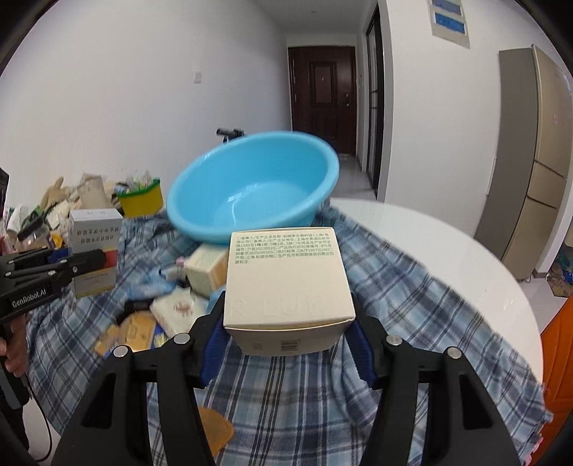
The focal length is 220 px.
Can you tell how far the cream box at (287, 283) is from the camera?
It's 10.1 cm away.
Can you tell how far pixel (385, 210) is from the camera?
It's 51.1 cm away.
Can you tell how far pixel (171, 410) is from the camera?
It's 3.9 cm away.
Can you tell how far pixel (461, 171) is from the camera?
It's 121.0 cm away.
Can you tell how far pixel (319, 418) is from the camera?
It's 16.1 cm away.
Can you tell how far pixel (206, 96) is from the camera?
It's 122.5 cm away.
